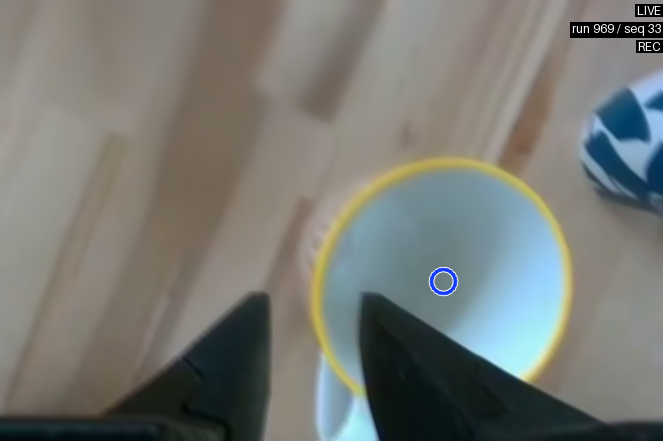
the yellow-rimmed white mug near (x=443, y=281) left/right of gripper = right
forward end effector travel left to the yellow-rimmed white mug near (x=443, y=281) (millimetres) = 150
